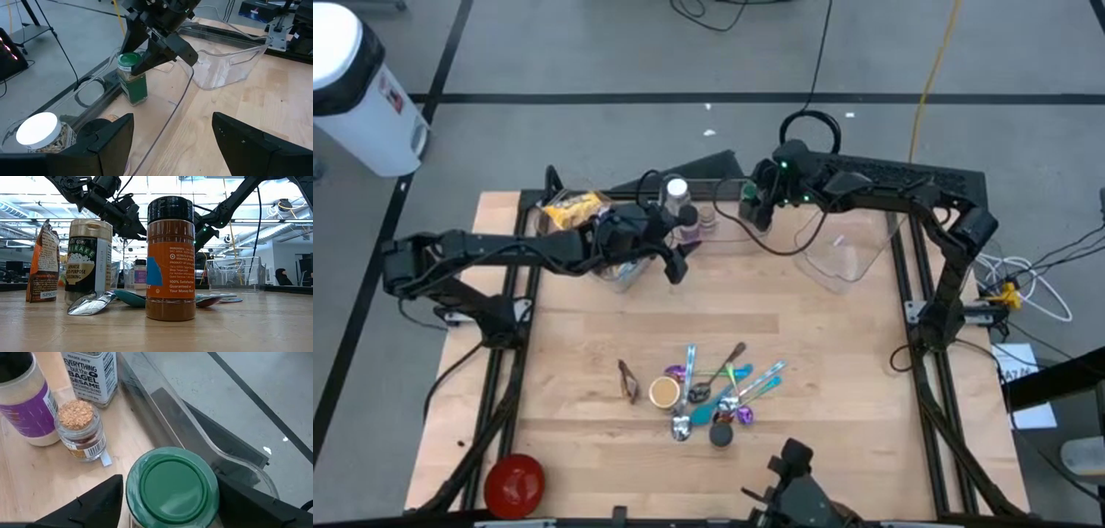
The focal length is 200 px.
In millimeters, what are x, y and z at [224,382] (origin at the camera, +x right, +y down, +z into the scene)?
(516, -432, 1559)

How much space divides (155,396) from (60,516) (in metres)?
0.203

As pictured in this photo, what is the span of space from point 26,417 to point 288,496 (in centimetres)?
132.9

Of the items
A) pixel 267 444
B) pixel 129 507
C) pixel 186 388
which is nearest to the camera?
pixel 129 507

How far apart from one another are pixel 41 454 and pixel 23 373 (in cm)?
9.8

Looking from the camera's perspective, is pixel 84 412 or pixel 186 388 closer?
pixel 84 412

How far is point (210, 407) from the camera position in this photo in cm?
141.8

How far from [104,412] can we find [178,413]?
3.58 inches

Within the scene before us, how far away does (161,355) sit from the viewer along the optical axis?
164.7cm

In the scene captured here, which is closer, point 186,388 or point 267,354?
point 186,388

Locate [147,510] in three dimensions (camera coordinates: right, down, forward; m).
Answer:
(-0.004, 0.030, 0.084)

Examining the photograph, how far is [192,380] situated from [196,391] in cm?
11.2

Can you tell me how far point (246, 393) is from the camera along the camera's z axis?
152.3 centimetres

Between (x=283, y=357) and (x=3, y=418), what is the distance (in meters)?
2.156

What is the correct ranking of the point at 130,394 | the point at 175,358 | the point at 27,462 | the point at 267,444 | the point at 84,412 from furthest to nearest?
the point at 175,358 > the point at 267,444 > the point at 130,394 > the point at 27,462 > the point at 84,412

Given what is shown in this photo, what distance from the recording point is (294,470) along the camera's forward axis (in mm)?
1225

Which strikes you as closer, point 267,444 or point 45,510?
point 45,510

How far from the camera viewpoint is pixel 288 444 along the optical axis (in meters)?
1.320

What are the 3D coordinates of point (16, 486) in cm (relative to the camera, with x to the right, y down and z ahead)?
(-14.0, 4.6, 19.0)

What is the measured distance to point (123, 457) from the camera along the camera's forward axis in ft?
0.716

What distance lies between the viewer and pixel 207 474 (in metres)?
0.093

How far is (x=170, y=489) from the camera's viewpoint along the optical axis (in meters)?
0.088

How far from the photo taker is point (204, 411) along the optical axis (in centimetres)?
139.2
